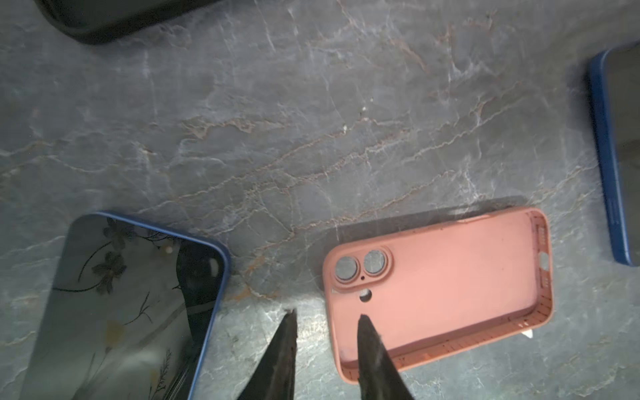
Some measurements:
> Left or right: which way must the jaws travel to line up with the phone located at (141, 278)?
Should be left.
> How far do you have to raise or lower the gripper, in its own frame, to point straight at the phone located at (141, 278)? Use cm.
Approximately 1 centimetre up.
> how far do the fingers have to go forward to get to the case located at (458, 290)
Use cm.
It's 4 centimetres.
> Ignoring left-right and up-down, how far ahead of the fingers along the gripper's pointing direction is the phone located at (141, 278)? Use cm.
2 centimetres forward.
> In which lateral direction, left or right, does the case located at (458, 290) sit relative to the gripper?
Right for the case located at (458, 290).
